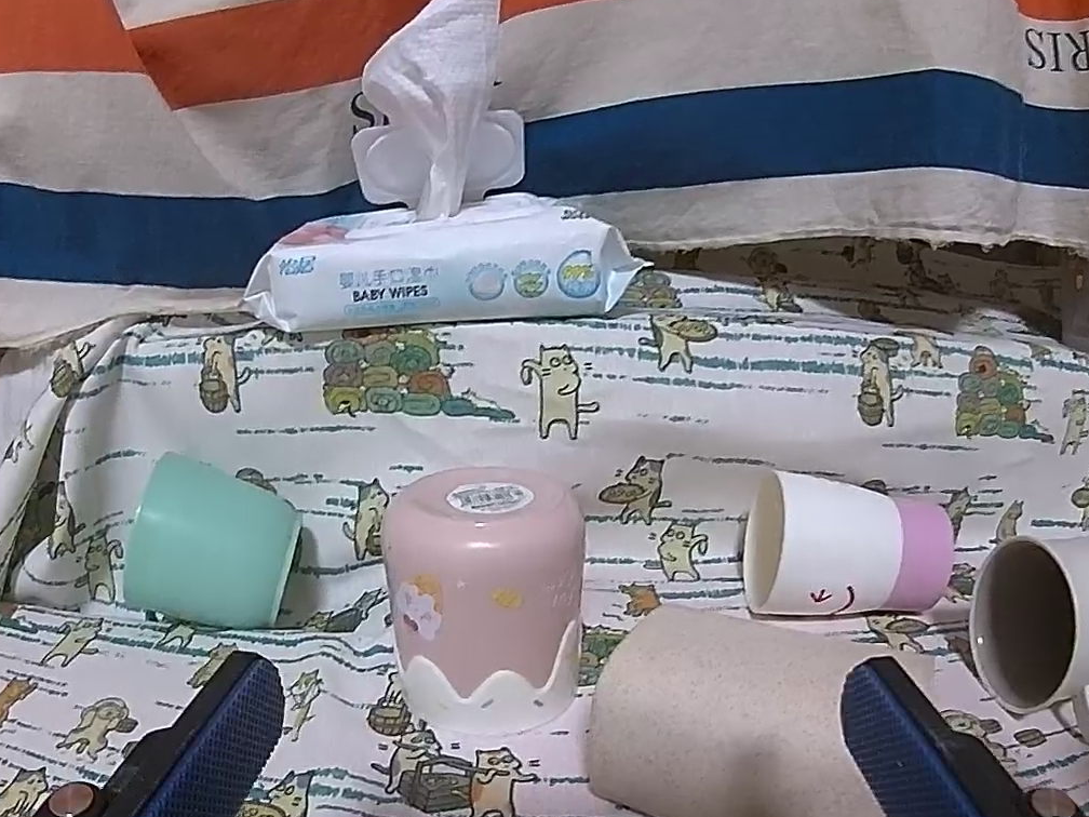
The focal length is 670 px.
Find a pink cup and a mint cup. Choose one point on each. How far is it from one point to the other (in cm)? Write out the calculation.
Pink cup: pixel (480, 546), depth ≈ 23.5 cm
Mint cup: pixel (210, 551), depth ≈ 30.7 cm
Difference across the image ≈ 15.2 cm
Depth difference = 30.7 - 23.5 = 7.2 cm
Total distance = √(difference across the image² + depth difference²) = √(15.2² + 7.2²) = 16.8 cm
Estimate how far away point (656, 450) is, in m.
0.369
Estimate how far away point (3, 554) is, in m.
0.310
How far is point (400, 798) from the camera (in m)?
0.215
